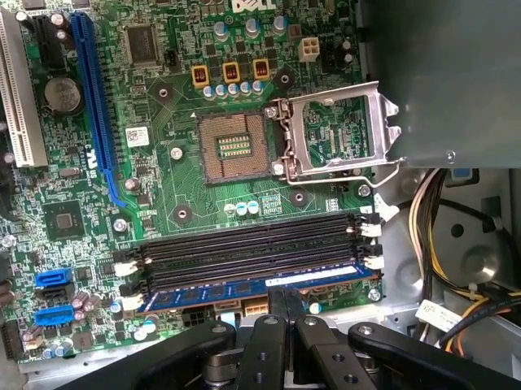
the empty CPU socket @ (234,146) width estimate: 4.0 cm
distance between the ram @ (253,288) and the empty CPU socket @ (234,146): 8.7 cm
